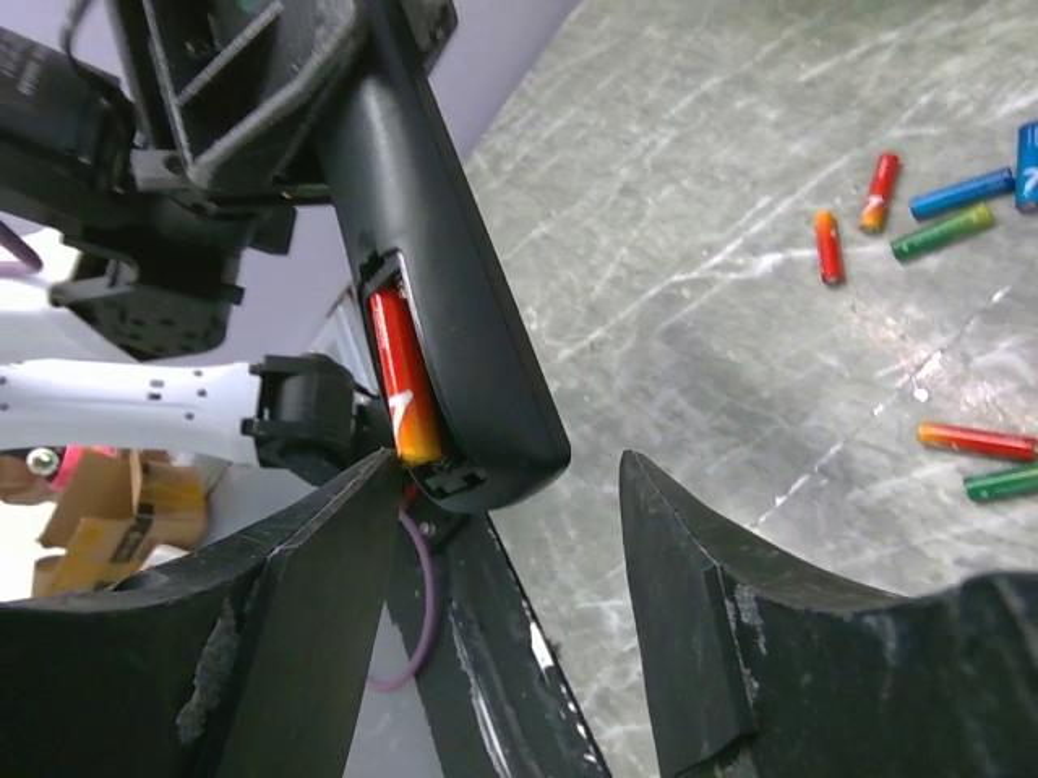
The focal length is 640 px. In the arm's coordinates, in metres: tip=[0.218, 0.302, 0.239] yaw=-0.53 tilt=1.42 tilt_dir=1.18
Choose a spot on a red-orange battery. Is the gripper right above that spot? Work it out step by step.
Red-orange battery: pixel (409, 393)
Going straight down, the gripper lands at: (508, 464)
Error right in the picture ≈ -0.009 m
Error up in the picture ≈ 0.013 m
Picture right, in the arm's axes = (cos(yaw), sin(yaw)) = (cos(-0.53), sin(-0.53)) = (0.863, -0.506)
Picture up, in the arm's axes = (-sin(yaw), cos(yaw)) = (0.506, 0.863)
Move = error right * picture right + error up * picture up = -0.009 * (0.863, -0.506) + 0.013 * (0.506, 0.863) = (-0.001, 0.016) m
Goal = tip + move = (0.218, 0.302) + (-0.001, 0.016) = (0.217, 0.318) m
Length of the move = sqrt((-0.001)^2 + 0.016^2) = 0.016 m
Lined up (within 0.02 m)? 0.016 < 0.02, so yes
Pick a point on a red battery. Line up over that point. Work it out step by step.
Red battery: pixel (831, 260)
Going straight down, the gripper lands at: (508, 464)
Error right in the picture ≈ 0.028 m
Error up in the picture ≈ 0.170 m
Picture right, in the arm's axes = (cos(yaw), sin(yaw)) = (cos(-0.53), sin(-0.53)) = (0.863, -0.506)
Picture up, in the arm's axes = (-sin(yaw), cos(yaw)) = (0.506, 0.863)
Move = error right * picture right + error up * picture up = 0.028 * (0.863, -0.506) + 0.170 * (0.506, 0.863) = (0.110, 0.133) m
Goal = tip + move = (0.218, 0.302) + (0.110, 0.133) = (0.328, 0.435) m
Length of the move = sqrt(0.110^2 + 0.133^2) = 0.173 m
Lined up before moving (within 0.02 m)? 0.173 >= 0.02, so no
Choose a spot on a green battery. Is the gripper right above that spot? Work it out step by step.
Green battery: pixel (960, 226)
Going straight down, the gripper lands at: (508, 464)
Error right in the picture ≈ 0.088 m
Error up in the picture ≈ 0.159 m
Picture right, in the arm's axes = (cos(yaw), sin(yaw)) = (cos(-0.53), sin(-0.53)) = (0.863, -0.506)
Picture up, in the arm's axes = (-sin(yaw), cos(yaw)) = (0.506, 0.863)
Move = error right * picture right + error up * picture up = 0.088 * (0.863, -0.506) + 0.159 * (0.506, 0.863) = (0.156, 0.093) m
Goal = tip + move = (0.218, 0.302) + (0.156, 0.093) = (0.374, 0.395) m
Length of the move = sqrt(0.156^2 + 0.093^2) = 0.182 m
Lined up (within 0.02 m)? 0.182 >= 0.02, so no
